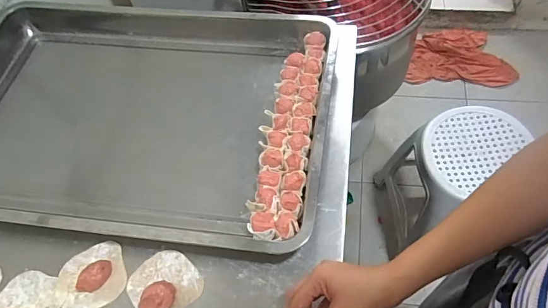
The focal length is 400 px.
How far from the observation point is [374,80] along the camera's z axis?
3.483 feet

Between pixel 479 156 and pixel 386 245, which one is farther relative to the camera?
pixel 386 245

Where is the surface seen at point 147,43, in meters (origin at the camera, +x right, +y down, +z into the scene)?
(-0.221, -0.195, 0.722)

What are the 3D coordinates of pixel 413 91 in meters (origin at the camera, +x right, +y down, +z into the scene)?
(0.567, -0.252, 1.567)

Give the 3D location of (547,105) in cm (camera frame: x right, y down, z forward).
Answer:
(102.1, -17.9, 141.2)

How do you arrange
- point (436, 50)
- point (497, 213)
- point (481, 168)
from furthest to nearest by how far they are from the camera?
point (436, 50)
point (481, 168)
point (497, 213)

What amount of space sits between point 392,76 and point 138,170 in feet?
2.462

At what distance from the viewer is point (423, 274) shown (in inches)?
14.67

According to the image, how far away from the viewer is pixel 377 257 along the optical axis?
1279mm

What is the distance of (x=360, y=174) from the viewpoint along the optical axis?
1.413m

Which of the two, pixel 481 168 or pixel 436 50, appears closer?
pixel 481 168

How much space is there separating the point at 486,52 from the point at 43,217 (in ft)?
5.456

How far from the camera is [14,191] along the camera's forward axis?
594 mm

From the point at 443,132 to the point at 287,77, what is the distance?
527 millimetres

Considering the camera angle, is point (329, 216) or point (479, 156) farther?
point (479, 156)

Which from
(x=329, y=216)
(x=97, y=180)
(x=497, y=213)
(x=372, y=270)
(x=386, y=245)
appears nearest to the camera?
(x=497, y=213)

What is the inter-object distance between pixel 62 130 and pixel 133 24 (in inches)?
8.48

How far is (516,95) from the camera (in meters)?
1.480

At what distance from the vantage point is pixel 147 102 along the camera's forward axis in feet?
2.240

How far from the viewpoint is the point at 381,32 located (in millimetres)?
909

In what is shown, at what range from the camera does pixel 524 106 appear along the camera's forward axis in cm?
144.4

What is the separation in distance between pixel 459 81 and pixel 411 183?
0.519 meters

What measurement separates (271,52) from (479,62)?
4.082ft
